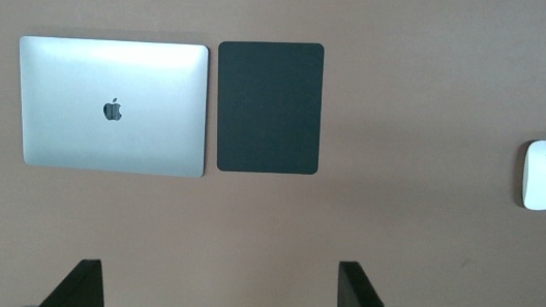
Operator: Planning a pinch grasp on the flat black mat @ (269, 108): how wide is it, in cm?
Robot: Around 16.4 centimeters, I'd say.
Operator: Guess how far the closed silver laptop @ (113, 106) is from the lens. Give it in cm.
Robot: Around 64.4 centimeters.
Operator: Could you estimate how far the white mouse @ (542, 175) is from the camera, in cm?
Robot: Roughly 61.0 centimeters.
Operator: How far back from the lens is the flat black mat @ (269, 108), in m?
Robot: Around 0.638 meters.
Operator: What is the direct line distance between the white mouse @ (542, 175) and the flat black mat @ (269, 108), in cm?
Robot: Roughly 43.2 centimeters in a straight line.
